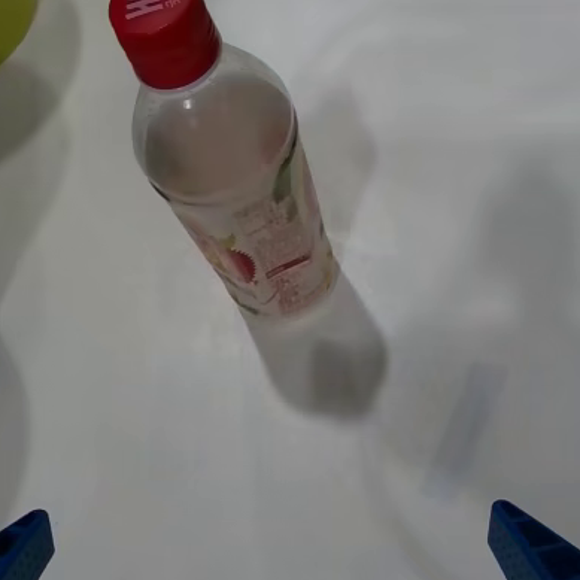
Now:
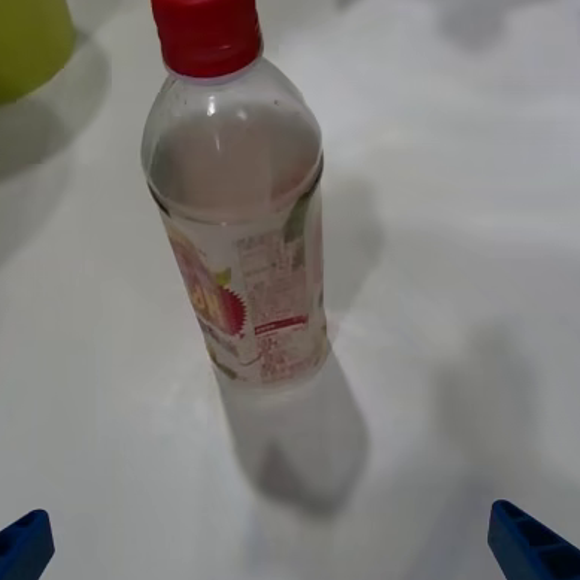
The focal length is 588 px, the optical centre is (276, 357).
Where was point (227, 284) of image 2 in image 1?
[233, 246]
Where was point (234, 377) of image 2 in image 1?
[257, 314]
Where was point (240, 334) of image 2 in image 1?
[254, 281]
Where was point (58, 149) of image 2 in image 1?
[50, 113]
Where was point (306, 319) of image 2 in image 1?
[310, 255]
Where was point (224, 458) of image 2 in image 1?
[261, 384]
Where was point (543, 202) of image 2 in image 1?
[529, 79]
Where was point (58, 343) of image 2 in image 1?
[96, 305]
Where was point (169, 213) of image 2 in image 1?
[170, 200]
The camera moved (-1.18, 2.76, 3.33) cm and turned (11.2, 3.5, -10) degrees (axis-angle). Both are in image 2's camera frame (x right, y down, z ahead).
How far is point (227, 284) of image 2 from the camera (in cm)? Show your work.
In image 1: (233, 246)
Lens distortion: small
Without the rotation = (233, 246) rotated by (-11.2, -3.5, 10) degrees = (208, 353)
Parallax in y = 353 - 284 = 69 px
Pixels from centre = 353 - 357 = -4 px
Depth = (focal length * move down - pixels from centre * move ahead) / parallax = (588 * 2.76 - (-4) * 3.33) / 69 = (1622.88 - (-13.32)) / 69 = 1636.2 / 69 = 23.7 cm
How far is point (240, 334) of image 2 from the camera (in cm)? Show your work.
In image 1: (254, 281)
Lens distortion: small
Without the rotation = (254, 281) rotated by (-11.2, -3.5, 10) degrees = (222, 390)
Parallax in y = 390 - 334 = 56 px
Pixels from centre = 390 - 357 = 33 px
Depth = (focal length * move down - pixels from centre * move ahead) / parallax = (588 * 2.76 - 33 * 3.33) / 56 = (1622.88 - 109.89) / 56 = 1512.99 / 56 = 27.0 cm
